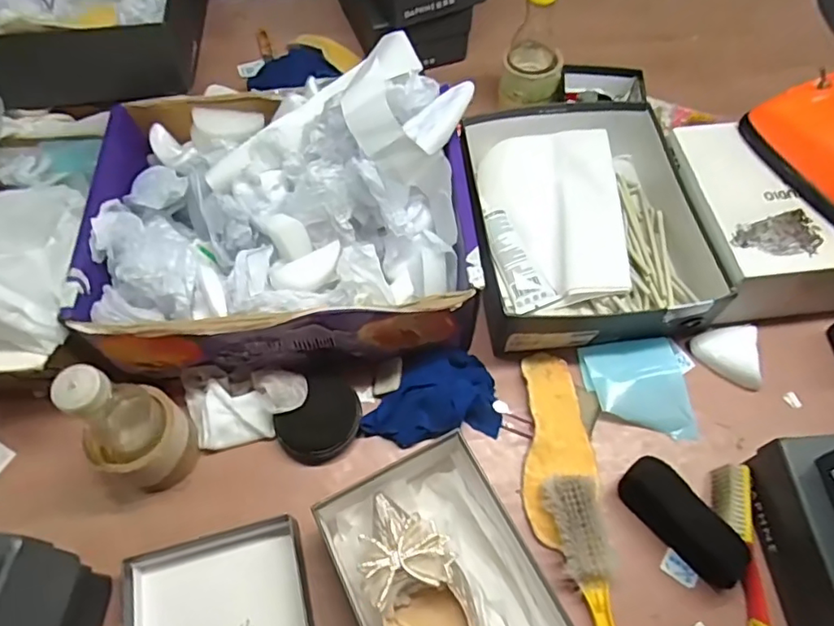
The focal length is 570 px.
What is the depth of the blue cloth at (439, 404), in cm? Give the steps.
Opposite edges: (360, 431), (502, 416)
Physical span: about 15.8 cm
Apparent span = sqrt((502 - 360)^2 + (431 - 416)^2) = 143 px
Distance from the camera = focal length * physical span / apparent span = 570 * 15.8 / 143 = 63.0 cm
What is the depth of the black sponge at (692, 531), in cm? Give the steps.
Opposite edges: (630, 466), (742, 579)
Physical span: about 15.6 cm
Apparent span = sqrt((742 - 630)^2 + (579 - 466)^2) = 159 px
Distance from the camera = focal length * physical span / apparent span = 570 * 15.6 / 159 = 55.9 cm
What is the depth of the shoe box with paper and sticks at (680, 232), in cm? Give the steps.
Opposite edges: (484, 313), (729, 279)
Physical span: about 30.7 cm
Apparent span = sqrt((729 - 484)^2 + (313 - 279)^2) = 247 px
Distance from the camera = focal length * physical span / apparent span = 570 * 30.7 / 247 = 70.8 cm
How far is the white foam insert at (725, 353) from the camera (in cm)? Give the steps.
Opposite edges: (689, 351), (758, 351)
Physical span: about 8.0 cm
Apparent span = 758 - 689 = 69 px
Distance from the camera = focal length * physical span / apparent span = 570 * 8.0 / 69 = 66.1 cm
